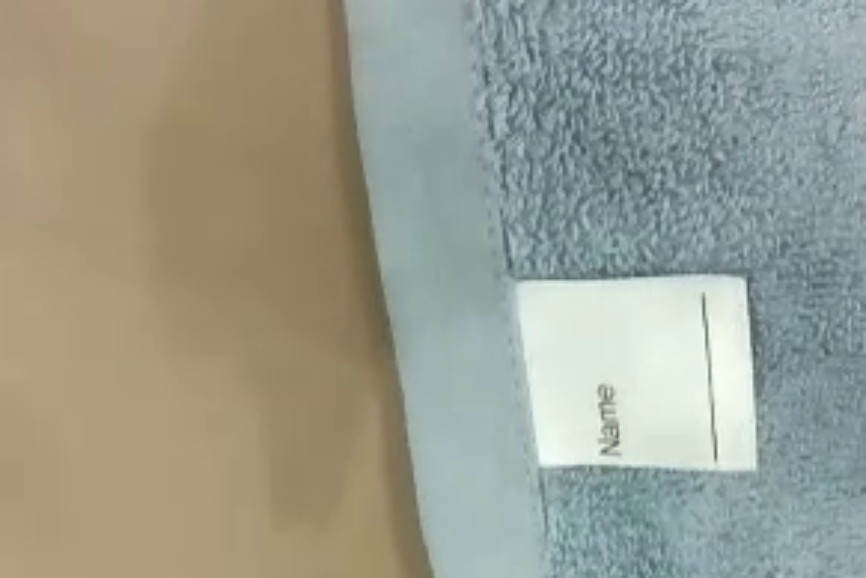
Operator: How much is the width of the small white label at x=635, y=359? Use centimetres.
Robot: 3.5 centimetres
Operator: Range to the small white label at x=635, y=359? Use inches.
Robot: 6.5 inches
